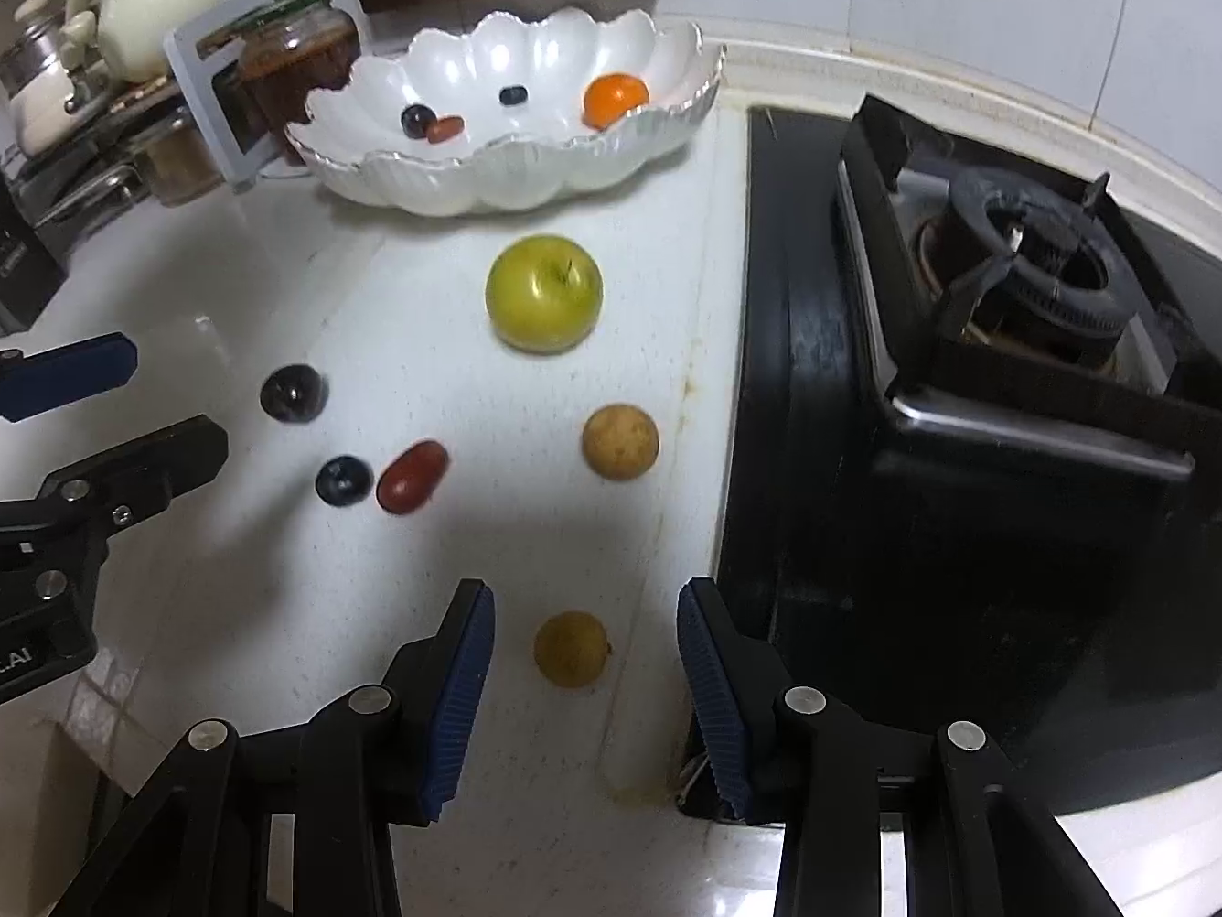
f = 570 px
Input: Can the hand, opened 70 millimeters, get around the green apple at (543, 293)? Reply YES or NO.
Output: YES
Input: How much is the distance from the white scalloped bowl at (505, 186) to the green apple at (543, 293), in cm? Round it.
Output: Roughly 8 centimeters.
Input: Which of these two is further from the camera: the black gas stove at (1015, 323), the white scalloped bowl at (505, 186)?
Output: The white scalloped bowl is more distant.
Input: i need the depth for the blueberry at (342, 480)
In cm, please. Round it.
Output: 20 centimeters.
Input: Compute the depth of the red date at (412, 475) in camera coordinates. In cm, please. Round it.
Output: 20 centimeters.
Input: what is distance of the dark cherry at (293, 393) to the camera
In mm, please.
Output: Looks like 221 millimeters.
